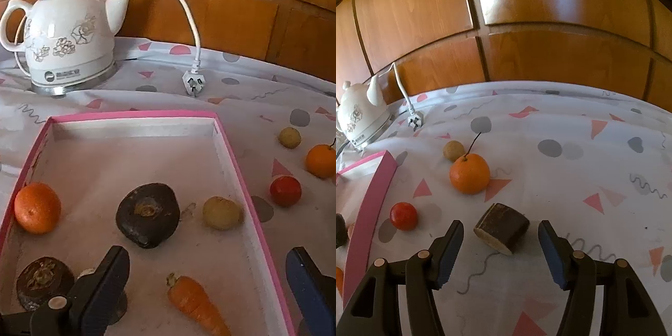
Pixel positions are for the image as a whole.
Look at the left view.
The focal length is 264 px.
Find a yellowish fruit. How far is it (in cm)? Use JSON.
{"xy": [221, 213], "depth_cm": 19.5}
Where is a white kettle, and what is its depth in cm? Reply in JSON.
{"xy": [63, 34], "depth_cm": 27.9}
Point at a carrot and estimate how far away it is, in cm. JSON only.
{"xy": [200, 308], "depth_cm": 14.7}
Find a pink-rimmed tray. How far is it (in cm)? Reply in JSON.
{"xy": [243, 197], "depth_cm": 20.3}
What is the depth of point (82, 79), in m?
0.340
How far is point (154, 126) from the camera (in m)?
0.274
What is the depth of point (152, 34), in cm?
43.9
